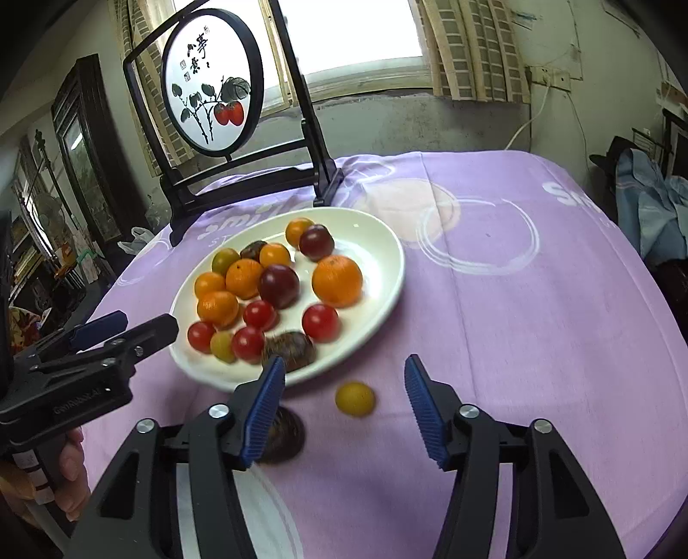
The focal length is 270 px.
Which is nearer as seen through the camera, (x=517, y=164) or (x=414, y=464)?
(x=414, y=464)

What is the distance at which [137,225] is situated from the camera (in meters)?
1.178

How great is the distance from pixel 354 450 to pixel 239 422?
110mm

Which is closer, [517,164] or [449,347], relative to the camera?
[449,347]

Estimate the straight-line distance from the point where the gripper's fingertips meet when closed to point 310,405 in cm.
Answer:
7.8

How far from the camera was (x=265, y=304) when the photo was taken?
226 mm

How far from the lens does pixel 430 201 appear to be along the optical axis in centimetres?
32.5

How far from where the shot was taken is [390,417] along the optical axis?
0.542 feet

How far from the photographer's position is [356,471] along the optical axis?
14.3 centimetres

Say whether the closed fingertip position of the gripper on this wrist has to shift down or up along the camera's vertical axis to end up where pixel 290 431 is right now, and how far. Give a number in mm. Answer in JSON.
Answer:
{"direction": "down", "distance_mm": 56}

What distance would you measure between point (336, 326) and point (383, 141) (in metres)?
0.933

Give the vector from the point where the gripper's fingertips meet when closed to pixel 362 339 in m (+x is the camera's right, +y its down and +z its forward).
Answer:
(0.010, -0.005, 0.045)

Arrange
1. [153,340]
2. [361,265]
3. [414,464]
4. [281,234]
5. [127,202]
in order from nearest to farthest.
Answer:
[153,340]
[414,464]
[361,265]
[281,234]
[127,202]

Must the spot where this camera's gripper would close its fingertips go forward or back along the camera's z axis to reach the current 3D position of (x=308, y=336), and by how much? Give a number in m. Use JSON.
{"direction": "forward", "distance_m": 0.076}

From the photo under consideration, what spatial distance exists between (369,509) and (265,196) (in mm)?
515

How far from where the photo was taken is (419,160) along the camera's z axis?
42.6 centimetres

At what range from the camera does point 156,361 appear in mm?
245

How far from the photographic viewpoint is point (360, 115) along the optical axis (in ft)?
2.735

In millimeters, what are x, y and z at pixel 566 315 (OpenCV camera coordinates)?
(191, 20, 169)

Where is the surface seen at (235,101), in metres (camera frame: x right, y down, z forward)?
(-0.168, -0.292, 0.300)

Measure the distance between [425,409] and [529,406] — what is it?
11.5 centimetres

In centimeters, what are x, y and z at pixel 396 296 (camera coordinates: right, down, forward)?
(3.8, 0.3, 19.6)

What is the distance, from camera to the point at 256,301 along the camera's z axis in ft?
0.746

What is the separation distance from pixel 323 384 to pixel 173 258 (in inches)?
15.23

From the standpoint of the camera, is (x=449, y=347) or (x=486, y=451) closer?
(x=486, y=451)

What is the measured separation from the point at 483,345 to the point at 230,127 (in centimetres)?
46.1

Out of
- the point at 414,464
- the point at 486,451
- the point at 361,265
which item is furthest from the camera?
the point at 361,265
